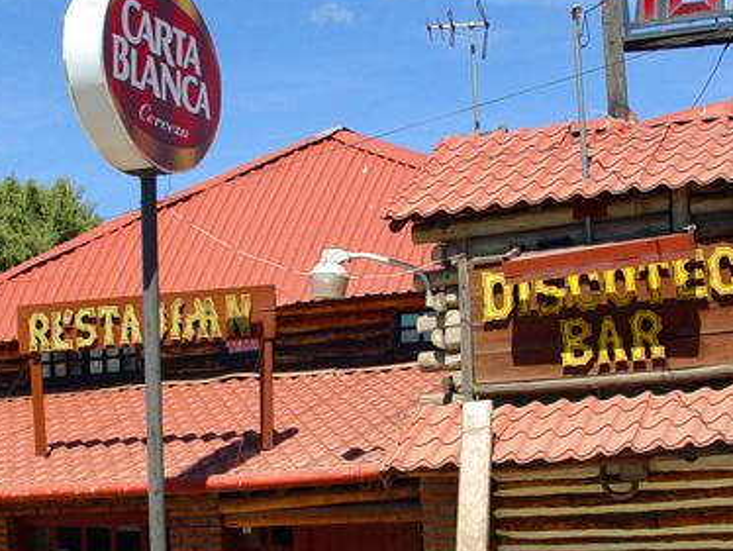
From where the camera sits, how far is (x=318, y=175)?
67.8 ft

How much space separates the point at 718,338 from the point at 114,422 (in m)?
7.43

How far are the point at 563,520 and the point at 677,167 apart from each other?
3067 millimetres

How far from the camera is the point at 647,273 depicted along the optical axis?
1231cm

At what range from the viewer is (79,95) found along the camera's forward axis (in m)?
13.0

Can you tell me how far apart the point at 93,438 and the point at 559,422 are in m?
6.03

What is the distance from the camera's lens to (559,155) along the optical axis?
1362cm

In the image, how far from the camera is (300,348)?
17965mm

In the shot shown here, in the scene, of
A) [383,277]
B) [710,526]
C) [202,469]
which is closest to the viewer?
[710,526]

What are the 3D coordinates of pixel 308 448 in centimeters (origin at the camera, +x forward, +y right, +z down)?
(1442, -55, 165)

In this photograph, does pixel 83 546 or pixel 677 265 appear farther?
pixel 83 546

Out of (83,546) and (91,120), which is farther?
(83,546)

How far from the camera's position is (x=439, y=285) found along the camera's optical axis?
13350mm

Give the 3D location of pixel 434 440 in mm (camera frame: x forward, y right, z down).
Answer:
(12454, 558, 1360)

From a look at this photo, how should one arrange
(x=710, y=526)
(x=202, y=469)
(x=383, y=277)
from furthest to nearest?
(x=383, y=277) → (x=202, y=469) → (x=710, y=526)

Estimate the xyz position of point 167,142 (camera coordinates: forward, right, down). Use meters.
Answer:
(13.95, -1.82, -1.22)

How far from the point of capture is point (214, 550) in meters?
14.4

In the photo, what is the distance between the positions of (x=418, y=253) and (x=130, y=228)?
4.79m

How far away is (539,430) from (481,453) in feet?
1.91

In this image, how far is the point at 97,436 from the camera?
16341 mm

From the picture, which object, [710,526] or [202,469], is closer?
[710,526]

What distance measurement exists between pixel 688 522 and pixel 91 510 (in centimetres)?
624

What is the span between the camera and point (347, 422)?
50.0 ft
